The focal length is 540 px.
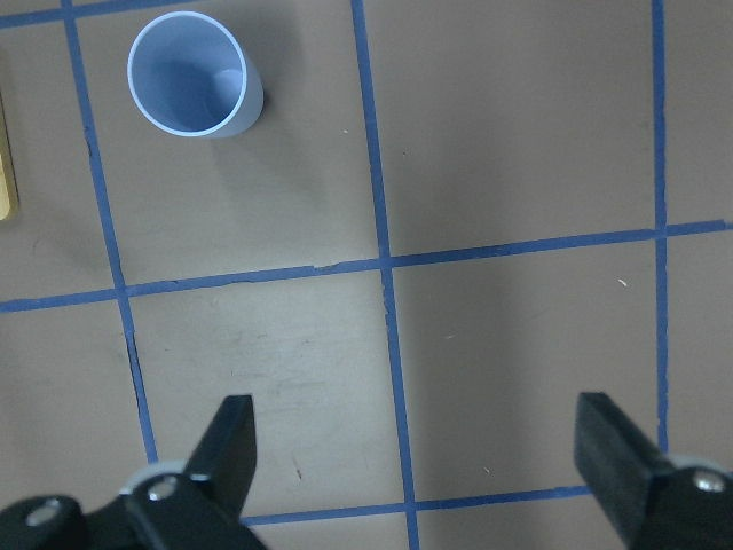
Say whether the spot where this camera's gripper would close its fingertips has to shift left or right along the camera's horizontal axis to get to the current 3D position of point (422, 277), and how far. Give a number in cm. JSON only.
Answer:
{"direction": "right", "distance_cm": 2.9}

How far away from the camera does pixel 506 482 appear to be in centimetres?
50.1

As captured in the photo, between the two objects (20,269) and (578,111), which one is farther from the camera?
(20,269)

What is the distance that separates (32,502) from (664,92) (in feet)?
1.619

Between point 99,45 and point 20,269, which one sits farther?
point 20,269

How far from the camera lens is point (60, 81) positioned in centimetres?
44.8

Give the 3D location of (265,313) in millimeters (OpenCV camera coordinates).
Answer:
(-99, 36, 478)

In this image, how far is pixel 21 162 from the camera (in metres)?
0.460

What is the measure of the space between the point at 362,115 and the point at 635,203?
0.242 m

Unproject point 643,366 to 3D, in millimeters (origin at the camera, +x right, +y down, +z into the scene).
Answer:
(239, 83, 478)

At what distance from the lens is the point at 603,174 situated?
451 millimetres

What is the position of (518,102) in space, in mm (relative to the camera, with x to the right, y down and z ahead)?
(118, -141, 443)

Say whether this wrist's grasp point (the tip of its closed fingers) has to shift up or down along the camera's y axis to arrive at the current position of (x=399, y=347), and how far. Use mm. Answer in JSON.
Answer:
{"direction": "down", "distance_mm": 28}

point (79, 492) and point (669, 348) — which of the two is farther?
point (79, 492)

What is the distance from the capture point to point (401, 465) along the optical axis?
50.1 centimetres

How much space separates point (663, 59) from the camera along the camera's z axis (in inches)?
17.10

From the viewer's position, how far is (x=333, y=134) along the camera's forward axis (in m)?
0.451

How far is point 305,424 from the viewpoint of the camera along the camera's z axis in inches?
19.52

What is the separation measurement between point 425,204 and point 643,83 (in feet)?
0.664

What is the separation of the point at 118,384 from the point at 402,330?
0.873 ft

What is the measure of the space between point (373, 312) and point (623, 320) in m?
0.220

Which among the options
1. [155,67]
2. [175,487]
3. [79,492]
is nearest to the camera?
[175,487]

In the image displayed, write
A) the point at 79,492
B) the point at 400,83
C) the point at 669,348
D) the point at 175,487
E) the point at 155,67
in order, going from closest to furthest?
the point at 175,487, the point at 155,67, the point at 400,83, the point at 669,348, the point at 79,492

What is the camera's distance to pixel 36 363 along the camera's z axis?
19.32 inches

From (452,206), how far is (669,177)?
0.183m

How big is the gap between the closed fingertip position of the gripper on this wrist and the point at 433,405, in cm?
34.3

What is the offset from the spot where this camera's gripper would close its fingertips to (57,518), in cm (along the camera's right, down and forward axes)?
(-6.5, 0.3, -6.9)
